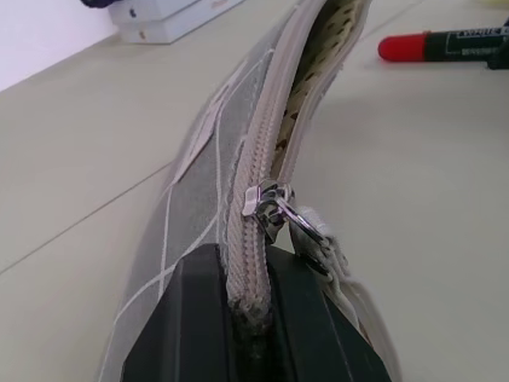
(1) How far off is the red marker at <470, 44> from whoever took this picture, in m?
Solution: 0.288 m
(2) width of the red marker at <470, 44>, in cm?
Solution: 1.8 cm
